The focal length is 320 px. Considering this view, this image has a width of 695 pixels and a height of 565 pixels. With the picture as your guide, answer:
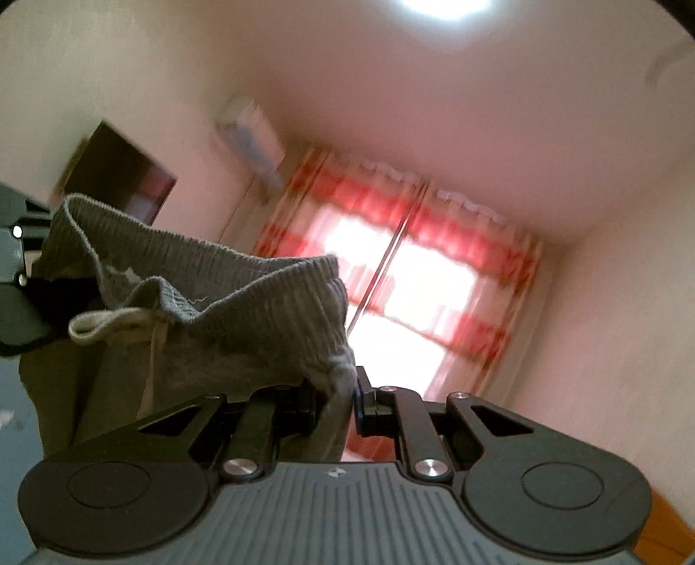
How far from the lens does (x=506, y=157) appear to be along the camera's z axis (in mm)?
1775

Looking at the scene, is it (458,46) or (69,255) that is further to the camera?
(458,46)

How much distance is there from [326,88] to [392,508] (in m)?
2.476

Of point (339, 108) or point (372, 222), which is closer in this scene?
point (339, 108)

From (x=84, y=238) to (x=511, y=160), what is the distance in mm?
2239

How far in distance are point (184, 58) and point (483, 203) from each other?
95.99 inches

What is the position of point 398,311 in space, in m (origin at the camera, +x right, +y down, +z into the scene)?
(0.454, 0.088, 2.454)

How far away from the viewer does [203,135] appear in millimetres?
1930

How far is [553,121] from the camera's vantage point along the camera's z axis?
1270 millimetres

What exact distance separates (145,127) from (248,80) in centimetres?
98.9

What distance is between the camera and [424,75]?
1.490m

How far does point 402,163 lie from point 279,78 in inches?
47.77

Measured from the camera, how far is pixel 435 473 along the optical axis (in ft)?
0.176

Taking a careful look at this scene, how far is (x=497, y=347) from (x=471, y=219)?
103.7 centimetres

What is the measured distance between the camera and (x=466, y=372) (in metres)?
2.278

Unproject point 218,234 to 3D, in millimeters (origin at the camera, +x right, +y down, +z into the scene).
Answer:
(-1028, -554, 2583)

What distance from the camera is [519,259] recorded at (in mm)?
2315

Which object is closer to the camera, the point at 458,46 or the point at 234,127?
the point at 458,46

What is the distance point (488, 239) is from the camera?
94.16 inches

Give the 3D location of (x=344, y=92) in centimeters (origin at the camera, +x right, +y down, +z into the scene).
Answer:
(3.3, -145.3, 194.1)

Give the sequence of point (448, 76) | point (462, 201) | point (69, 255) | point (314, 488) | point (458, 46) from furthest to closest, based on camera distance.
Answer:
point (462, 201) > point (448, 76) > point (458, 46) > point (69, 255) > point (314, 488)

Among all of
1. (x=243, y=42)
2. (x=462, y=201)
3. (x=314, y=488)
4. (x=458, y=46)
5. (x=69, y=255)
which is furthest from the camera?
(x=462, y=201)

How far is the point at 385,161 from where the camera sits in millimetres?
2555
